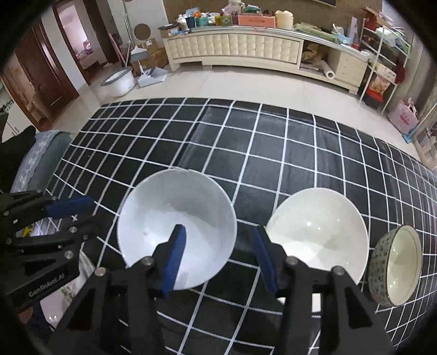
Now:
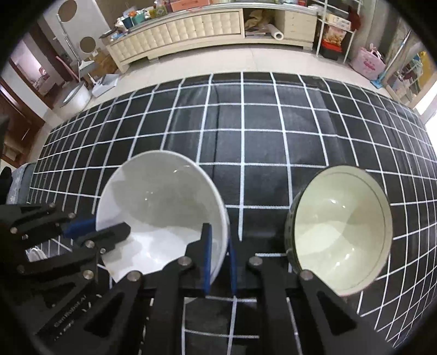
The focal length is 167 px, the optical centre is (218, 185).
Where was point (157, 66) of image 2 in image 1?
[209, 74]
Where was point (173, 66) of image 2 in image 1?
[226, 78]
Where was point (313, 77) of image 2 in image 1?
[380, 141]
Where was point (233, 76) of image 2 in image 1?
[328, 123]
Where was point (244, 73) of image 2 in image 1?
[336, 123]
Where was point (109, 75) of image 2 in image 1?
[158, 69]
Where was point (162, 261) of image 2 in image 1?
hidden
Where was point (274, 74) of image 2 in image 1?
[356, 131]
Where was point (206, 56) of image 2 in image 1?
[259, 78]
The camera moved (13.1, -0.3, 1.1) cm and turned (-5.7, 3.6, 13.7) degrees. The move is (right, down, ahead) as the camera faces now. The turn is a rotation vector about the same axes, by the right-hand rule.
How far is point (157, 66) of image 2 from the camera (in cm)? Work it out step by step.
In image 1: (209, 74)
Lens distortion: too large to triangulate
Estimated depth: about 104.6 cm
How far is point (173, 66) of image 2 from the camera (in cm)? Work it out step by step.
In image 1: (226, 78)
Lens distortion: too large to triangulate
Estimated depth: about 100.2 cm
